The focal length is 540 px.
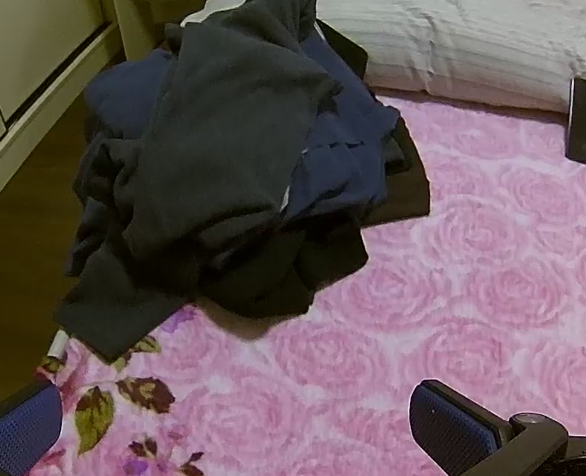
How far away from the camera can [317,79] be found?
690 mm

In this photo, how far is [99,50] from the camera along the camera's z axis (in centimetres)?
194.4

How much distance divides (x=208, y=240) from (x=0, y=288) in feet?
3.34

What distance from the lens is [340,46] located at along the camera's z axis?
0.88 metres

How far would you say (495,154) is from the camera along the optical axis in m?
0.83

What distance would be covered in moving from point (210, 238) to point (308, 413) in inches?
8.40

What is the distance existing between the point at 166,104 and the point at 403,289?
1.235ft

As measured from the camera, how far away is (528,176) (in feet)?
2.60

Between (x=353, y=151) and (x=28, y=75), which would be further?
(x=28, y=75)

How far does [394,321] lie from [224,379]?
206 mm

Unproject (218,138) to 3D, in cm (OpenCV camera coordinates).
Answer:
(-9.0, -12.1, 64.3)

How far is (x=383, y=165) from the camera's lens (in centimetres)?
74.5

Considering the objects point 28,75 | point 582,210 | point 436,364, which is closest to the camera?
point 436,364

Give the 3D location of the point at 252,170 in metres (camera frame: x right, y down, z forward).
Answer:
(-0.047, -0.079, 0.624)

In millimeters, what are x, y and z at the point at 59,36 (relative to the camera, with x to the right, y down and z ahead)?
(-826, -735, 1715)

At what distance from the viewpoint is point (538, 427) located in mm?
84

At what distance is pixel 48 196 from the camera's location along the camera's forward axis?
1.55 m

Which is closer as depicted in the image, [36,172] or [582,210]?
[582,210]

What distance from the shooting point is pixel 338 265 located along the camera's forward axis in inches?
25.85

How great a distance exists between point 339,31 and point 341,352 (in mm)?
606

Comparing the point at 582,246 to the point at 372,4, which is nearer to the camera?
the point at 582,246

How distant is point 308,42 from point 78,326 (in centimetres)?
57.8

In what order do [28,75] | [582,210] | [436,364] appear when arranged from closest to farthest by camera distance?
[436,364]
[582,210]
[28,75]
